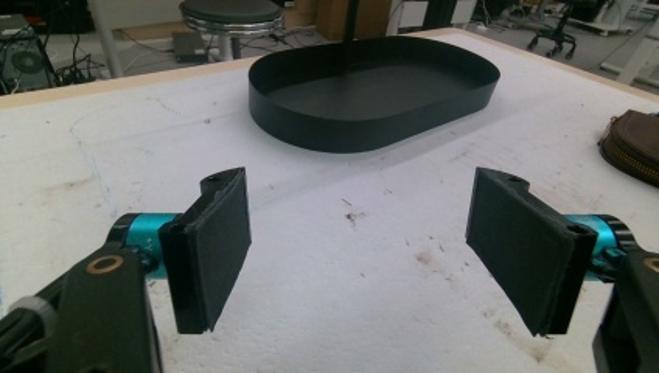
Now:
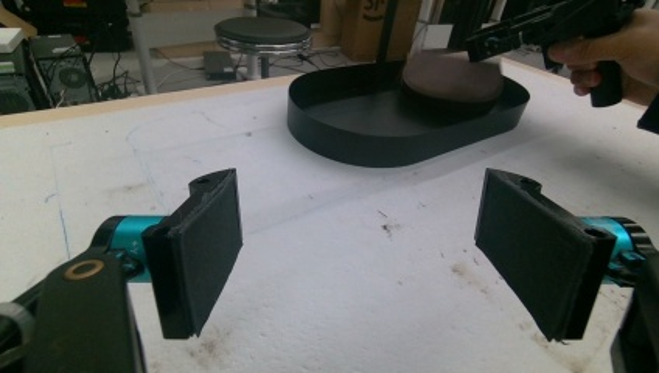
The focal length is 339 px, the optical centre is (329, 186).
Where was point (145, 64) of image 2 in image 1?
[108, 47]
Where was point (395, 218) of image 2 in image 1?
[360, 206]
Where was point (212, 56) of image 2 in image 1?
[181, 37]
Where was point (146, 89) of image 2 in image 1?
[112, 73]
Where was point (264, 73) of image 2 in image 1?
[236, 55]
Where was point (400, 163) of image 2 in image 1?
[366, 148]
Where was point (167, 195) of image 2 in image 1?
[114, 190]
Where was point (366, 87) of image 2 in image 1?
[333, 68]
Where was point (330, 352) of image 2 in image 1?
[286, 353]
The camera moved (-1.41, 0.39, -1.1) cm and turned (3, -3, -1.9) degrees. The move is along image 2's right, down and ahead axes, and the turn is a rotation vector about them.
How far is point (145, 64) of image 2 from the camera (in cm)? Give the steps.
Match in image 1: (108, 47)
Lens distortion: small
With the camera's turn undone = (108, 47) rotated by (-3, 3, 1.9) degrees = (141, 65)
Parallax in x = 141 − 145 = -4 px, too small to triangulate
Estimated depth ≈ 152.6 cm
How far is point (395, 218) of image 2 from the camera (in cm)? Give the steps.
Match in image 1: (360, 206)
Lens distortion: small
With the camera's turn undone = (360, 206) rotated by (-3, 3, 1.9) degrees = (377, 225)
Parallax in x = 377 − 395 = -18 px
Pixels from centre = 377 − 329 = 48 px
Depth = (focal length × move right − pixels from centre × move ahead) ÷ parallax = (339 × (-1.41) − 48 × (-1.1)) ÷ (-18) = (-477.99 − (-52.8)) ÷ (-18) = -425.19 ÷ (-18) = 23.6 cm
